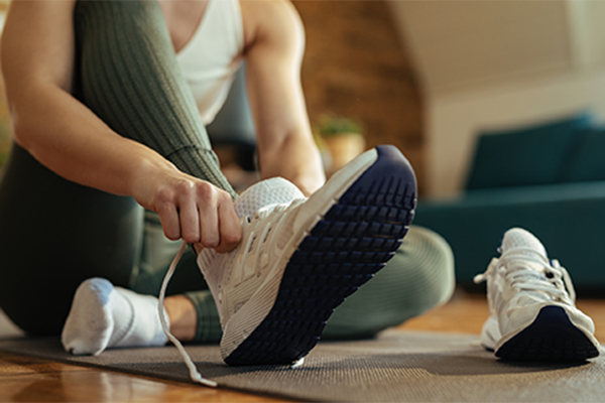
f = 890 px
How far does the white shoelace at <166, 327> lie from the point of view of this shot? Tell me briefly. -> Its depth is about 86.2 cm.
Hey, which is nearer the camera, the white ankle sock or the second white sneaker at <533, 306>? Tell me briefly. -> The second white sneaker sits closer.
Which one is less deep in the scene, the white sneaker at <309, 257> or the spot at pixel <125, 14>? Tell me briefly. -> The white sneaker at <309, 257> is nearer the lens.
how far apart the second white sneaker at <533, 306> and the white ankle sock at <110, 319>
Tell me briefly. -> I get 48.5 cm.
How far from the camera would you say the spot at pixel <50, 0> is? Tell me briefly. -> Maybe 106.0 cm.
